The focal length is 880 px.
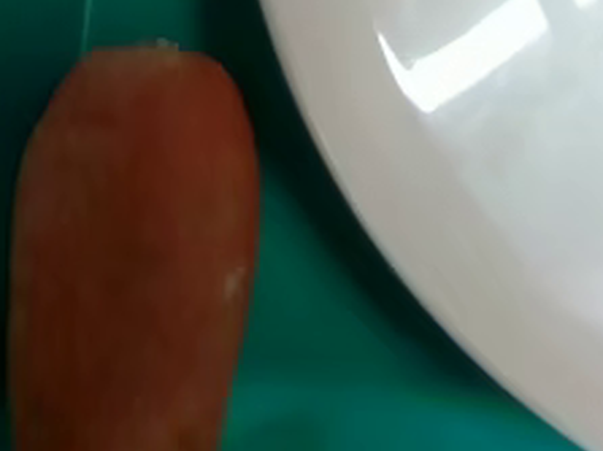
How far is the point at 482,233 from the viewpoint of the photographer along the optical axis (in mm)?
117

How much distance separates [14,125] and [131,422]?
0.042 meters

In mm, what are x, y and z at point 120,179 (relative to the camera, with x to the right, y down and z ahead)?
(-20, -5, 96)

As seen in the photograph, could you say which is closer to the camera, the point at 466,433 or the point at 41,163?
the point at 41,163

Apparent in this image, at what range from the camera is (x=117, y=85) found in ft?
0.323

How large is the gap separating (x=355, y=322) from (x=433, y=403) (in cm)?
1.6

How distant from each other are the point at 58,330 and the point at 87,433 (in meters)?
0.013

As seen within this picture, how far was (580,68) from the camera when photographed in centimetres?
12.2

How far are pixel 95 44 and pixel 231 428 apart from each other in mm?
58

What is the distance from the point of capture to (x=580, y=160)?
122 mm

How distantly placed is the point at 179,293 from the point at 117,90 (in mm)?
24

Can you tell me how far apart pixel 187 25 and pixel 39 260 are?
0.041m

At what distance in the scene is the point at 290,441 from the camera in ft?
0.420

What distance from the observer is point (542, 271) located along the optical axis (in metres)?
0.120

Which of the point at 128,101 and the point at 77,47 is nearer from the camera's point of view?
the point at 128,101

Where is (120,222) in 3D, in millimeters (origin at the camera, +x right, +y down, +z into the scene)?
(-20, 0, 96)

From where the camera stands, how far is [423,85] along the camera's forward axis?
11.7 cm

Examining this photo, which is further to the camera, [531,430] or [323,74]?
[531,430]

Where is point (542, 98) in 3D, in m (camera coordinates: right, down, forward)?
(0.031, -0.017, 0.121)

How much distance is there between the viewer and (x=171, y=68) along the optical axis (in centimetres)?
10.1

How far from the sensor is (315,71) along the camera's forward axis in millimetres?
102
